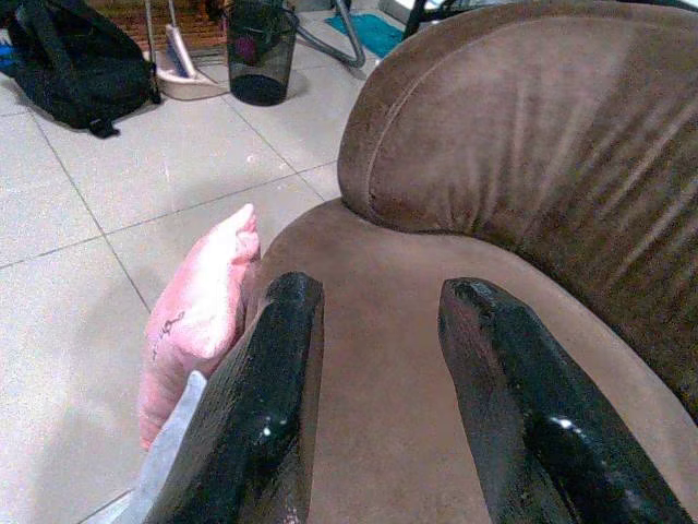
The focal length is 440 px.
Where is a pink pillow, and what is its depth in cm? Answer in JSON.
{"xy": [197, 317], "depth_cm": 53.7}
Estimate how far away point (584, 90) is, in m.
0.575
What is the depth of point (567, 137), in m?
0.594
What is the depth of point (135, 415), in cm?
77.5
